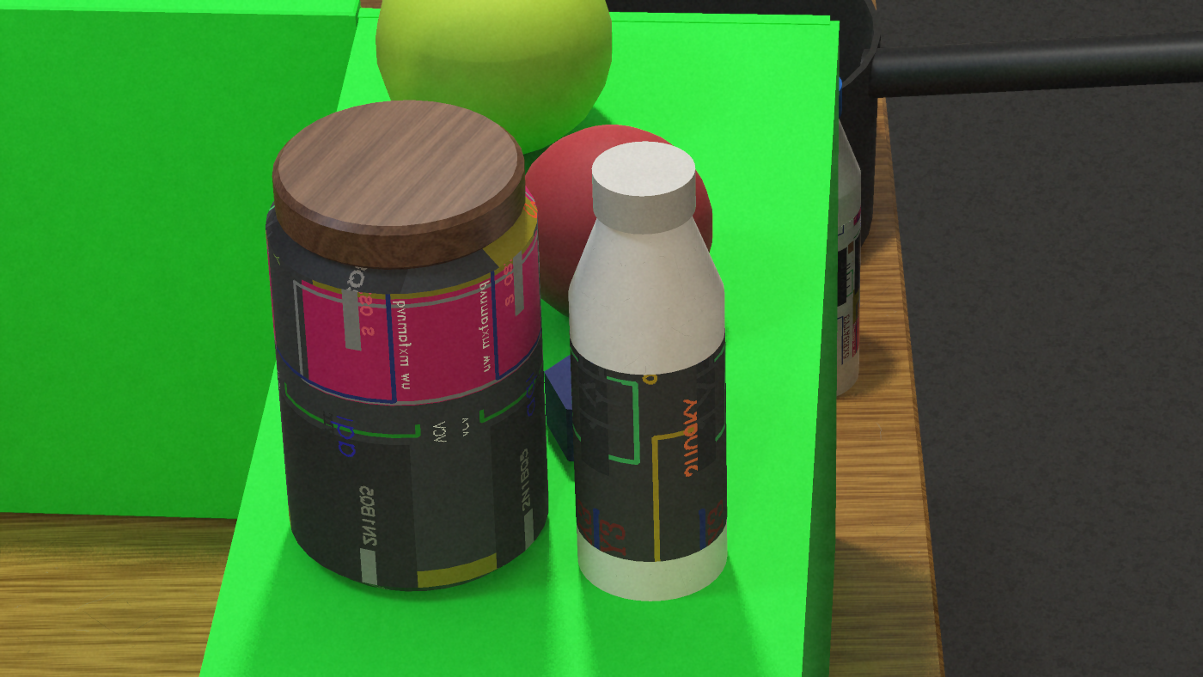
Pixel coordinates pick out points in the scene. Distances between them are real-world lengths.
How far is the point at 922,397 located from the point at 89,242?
136.7 cm

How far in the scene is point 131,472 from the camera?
172.7cm

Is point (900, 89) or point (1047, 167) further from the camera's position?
point (1047, 167)

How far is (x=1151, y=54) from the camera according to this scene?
1806 mm

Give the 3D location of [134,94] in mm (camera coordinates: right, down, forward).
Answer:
(-178, -93, 1625)

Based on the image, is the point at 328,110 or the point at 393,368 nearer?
the point at 393,368

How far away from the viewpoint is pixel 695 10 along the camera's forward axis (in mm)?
1958

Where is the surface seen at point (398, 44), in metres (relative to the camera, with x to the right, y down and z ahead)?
(-0.070, -0.102, 1.475)

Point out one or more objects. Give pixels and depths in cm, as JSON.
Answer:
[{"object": "bottle", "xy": [648, 382], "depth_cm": 125.0}]

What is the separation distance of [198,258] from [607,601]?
1.368 feet

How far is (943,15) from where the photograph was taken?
11.154ft

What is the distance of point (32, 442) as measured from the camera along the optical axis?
1722mm

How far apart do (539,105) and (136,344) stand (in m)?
0.286

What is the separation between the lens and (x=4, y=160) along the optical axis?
5.402 feet

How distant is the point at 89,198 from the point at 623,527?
1.439 feet

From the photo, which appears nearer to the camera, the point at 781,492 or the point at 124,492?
the point at 781,492

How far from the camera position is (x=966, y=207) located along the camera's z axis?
10.381 ft

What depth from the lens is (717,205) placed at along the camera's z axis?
148.0 cm
